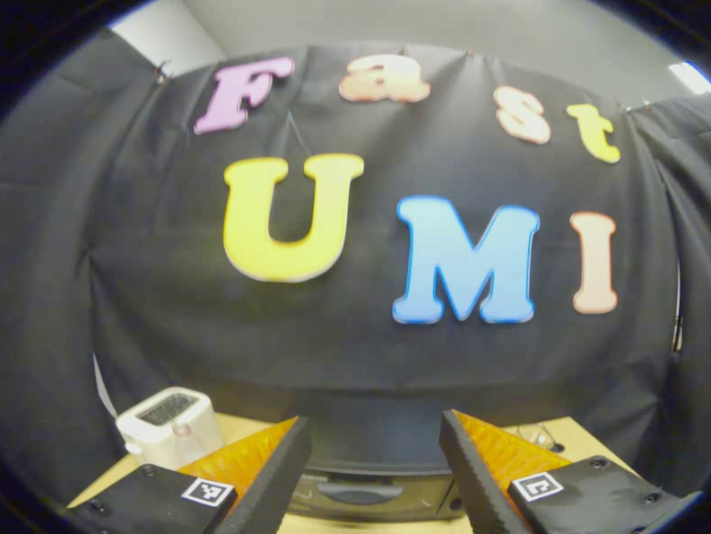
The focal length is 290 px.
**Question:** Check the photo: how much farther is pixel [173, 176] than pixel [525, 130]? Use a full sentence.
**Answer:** The front-to-back separation from pixel [525, 130] back to pixel [173, 176] is 8.4 cm.

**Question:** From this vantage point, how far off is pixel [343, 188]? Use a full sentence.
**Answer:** In camera coordinates, pixel [343, 188] has a depth of 53.6 cm.

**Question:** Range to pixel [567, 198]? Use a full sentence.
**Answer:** Along the camera's viewing axis, pixel [567, 198] is 49.2 cm out.

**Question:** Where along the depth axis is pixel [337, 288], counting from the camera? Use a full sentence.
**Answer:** Seen from the camera, pixel [337, 288] lies at a depth of 54.7 cm.

